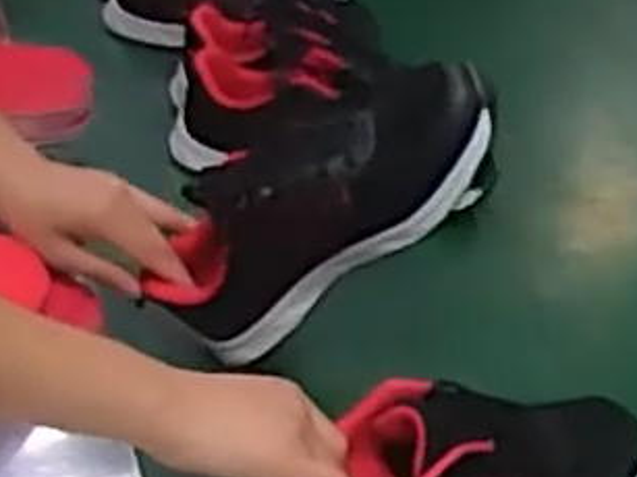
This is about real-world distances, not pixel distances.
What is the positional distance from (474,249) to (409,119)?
0.972 ft

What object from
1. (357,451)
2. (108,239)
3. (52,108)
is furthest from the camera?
(52,108)

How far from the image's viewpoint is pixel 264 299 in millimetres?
921

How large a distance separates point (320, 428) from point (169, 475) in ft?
0.293

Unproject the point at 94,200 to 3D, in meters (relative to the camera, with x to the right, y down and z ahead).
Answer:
(-0.143, -0.024, 0.906)

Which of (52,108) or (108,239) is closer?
(108,239)

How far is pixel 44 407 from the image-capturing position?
2.321ft

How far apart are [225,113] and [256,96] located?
30mm

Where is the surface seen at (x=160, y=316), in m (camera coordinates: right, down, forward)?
(-0.104, 0.051, 0.933)

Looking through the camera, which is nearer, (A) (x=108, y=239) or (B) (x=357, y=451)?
(B) (x=357, y=451)

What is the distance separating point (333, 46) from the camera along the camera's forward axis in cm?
118.4

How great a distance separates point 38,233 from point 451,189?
0.869ft

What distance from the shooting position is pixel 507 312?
1.083 meters

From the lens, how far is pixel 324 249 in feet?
2.920

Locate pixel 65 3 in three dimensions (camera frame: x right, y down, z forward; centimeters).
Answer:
(-26.4, -24.5, 148.5)

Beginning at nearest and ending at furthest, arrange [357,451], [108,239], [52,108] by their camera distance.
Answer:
1. [357,451]
2. [108,239]
3. [52,108]

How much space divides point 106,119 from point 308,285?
1.388 feet

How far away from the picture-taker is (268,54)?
1194 millimetres

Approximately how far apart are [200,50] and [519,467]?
1.623ft

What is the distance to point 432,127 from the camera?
84.8cm

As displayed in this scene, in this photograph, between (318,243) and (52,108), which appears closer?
(318,243)

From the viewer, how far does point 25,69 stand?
113.1 centimetres

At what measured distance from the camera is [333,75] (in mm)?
1153
